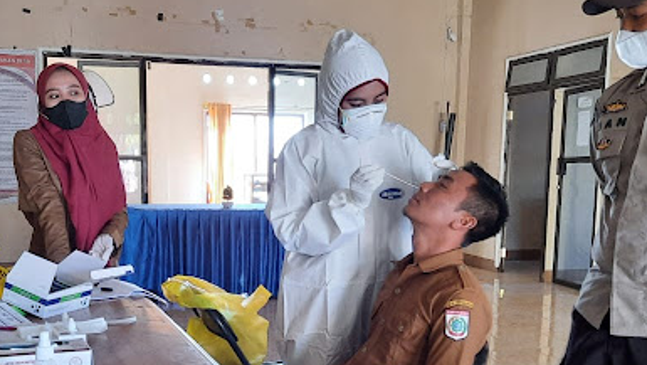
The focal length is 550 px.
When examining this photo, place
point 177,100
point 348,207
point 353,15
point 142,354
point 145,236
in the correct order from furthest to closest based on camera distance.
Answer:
point 177,100
point 353,15
point 145,236
point 348,207
point 142,354

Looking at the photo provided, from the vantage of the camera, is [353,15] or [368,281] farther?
[353,15]

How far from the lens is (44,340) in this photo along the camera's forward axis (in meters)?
0.99

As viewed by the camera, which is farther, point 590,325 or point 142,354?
point 590,325

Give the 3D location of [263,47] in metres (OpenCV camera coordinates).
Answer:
(-0.67, -1.48, 6.03)

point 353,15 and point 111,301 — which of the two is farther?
point 353,15

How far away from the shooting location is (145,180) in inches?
226

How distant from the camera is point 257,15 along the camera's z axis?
5966 mm

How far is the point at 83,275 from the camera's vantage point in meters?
1.58

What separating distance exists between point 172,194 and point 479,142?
510 centimetres

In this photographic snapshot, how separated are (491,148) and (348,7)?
227cm

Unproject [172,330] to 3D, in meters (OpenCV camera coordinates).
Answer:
(-0.40, 0.39, 1.43)

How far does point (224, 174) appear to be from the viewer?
938cm

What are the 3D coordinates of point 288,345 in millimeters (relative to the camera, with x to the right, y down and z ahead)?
(-112, 501, 1711)

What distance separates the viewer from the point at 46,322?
1415mm

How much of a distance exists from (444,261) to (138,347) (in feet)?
2.61

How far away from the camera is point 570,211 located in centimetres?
579

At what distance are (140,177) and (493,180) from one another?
485 centimetres

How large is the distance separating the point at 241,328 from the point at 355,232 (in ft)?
1.81

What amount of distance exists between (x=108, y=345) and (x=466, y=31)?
6.33m

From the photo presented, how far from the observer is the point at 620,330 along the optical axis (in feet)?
4.67

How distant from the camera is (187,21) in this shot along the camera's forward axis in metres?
5.66

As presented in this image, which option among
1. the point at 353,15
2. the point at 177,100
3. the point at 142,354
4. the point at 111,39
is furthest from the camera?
the point at 177,100
